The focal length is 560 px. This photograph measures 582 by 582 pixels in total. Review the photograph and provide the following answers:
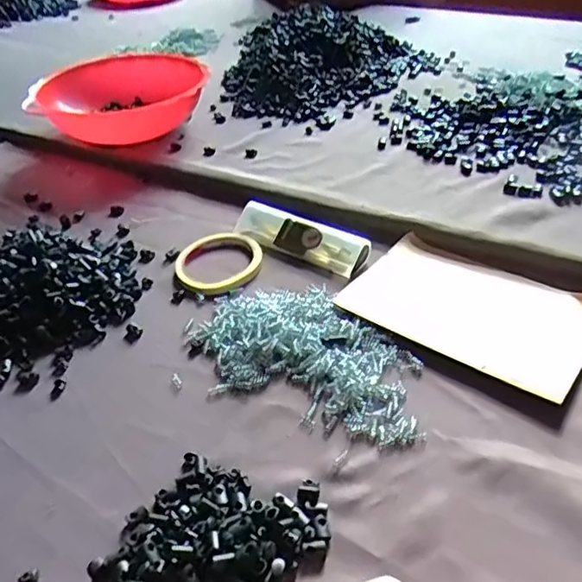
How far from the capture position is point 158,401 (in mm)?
459

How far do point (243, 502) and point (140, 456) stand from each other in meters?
0.092

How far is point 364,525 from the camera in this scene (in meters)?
0.366

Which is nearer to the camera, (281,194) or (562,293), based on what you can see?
(562,293)

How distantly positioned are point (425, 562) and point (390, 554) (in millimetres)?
21

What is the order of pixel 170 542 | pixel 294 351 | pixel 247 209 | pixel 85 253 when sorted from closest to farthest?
pixel 170 542
pixel 294 351
pixel 85 253
pixel 247 209

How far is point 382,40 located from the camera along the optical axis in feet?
3.507

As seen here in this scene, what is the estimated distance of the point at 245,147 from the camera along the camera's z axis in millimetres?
786

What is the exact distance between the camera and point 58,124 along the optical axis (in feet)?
2.576

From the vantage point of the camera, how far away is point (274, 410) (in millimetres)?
445

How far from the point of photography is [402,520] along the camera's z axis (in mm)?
370

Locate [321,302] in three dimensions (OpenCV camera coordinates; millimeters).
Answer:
(29, 11, 531)

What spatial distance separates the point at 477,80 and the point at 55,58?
0.905 metres

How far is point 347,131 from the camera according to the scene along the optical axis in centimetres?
83.3

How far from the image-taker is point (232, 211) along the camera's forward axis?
0.693 metres

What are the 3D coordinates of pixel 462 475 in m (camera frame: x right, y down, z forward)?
(0.120, 0.129, 0.393)

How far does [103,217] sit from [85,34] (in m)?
0.898

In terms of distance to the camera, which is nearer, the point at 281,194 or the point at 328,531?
the point at 328,531

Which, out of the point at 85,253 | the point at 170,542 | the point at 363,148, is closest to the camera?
the point at 170,542

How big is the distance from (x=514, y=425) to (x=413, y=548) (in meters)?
0.129

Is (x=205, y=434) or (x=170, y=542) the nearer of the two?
(x=170, y=542)

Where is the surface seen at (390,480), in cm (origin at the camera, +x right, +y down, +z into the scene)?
(6.9, 13.2, 39.0)

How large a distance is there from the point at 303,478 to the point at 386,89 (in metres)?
0.736
